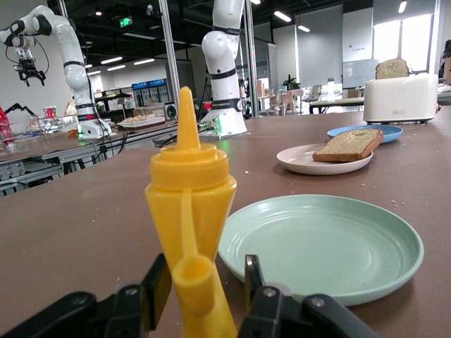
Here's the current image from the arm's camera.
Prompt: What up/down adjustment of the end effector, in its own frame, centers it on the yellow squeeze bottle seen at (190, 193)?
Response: 5.7 centimetres up.

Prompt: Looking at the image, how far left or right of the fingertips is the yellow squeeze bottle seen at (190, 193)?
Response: It's 0.4 centimetres left.

